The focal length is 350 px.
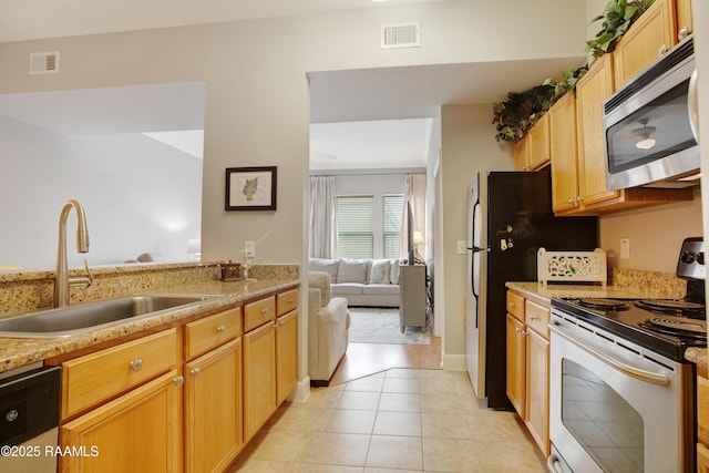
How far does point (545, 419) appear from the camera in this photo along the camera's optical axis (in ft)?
5.45

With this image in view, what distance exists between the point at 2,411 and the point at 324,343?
2.20m

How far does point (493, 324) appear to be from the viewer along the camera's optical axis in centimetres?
233

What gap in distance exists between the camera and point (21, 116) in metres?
3.54

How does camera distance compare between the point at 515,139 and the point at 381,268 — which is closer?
the point at 515,139

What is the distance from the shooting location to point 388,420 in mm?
2213

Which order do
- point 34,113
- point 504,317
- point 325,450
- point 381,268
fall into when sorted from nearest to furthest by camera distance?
point 325,450 < point 504,317 < point 34,113 < point 381,268

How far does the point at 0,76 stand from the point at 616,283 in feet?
16.1

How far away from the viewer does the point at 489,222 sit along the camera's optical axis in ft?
7.64

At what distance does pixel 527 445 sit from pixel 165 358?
193 cm

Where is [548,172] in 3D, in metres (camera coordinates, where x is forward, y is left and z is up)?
(2.35, -1.32, 0.44)

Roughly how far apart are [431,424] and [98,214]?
15.3ft

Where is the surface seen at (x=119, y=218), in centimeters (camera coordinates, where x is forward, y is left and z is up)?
(477, 325, 24)

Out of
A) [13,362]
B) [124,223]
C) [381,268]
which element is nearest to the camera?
[13,362]

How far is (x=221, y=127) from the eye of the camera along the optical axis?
8.81 ft

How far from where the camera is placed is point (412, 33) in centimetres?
251

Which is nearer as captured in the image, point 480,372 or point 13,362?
point 13,362

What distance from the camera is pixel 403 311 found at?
447cm

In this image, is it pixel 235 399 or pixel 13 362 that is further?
pixel 235 399

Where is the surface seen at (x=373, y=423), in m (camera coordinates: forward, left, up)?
(2.18, -0.12, -1.18)

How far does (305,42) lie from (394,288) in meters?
4.40

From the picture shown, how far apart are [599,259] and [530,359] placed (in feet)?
2.51

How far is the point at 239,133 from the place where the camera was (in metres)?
2.66
